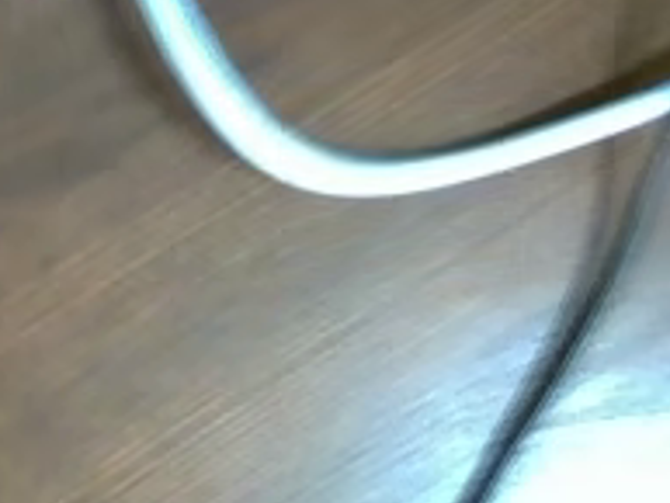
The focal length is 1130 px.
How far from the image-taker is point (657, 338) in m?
0.34

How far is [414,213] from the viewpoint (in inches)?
12.62

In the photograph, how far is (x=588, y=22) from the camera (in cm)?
33.7

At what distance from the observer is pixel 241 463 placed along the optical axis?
0.30m

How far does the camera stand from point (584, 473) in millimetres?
335

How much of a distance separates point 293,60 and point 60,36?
0.06 metres

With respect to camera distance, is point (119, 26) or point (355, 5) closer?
point (119, 26)

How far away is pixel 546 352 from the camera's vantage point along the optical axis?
332mm

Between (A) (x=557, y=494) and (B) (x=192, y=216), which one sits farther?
(A) (x=557, y=494)

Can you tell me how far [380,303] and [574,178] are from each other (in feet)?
0.21

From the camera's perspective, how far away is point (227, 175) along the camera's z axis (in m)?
0.30

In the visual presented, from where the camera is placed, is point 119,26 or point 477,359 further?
point 477,359

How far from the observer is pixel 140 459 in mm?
295

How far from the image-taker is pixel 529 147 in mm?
326

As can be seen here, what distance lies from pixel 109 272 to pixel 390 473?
0.09m

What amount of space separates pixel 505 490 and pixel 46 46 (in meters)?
0.17

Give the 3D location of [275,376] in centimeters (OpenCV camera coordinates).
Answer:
(-1.7, 3.3, 30.8)

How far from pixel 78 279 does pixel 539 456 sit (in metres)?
0.14

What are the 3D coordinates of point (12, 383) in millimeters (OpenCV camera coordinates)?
(-83, 35, 284)

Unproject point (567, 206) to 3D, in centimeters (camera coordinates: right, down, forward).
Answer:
(6.1, -1.3, 33.4)
